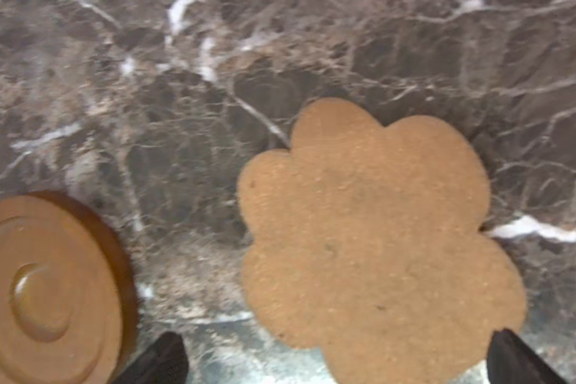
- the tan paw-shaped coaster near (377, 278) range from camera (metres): 0.151
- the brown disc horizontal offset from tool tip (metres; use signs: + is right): -0.152
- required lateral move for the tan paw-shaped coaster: right
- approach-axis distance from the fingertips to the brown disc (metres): 0.078
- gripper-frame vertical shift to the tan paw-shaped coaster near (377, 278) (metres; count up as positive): -0.026
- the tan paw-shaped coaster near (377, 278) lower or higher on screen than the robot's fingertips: higher
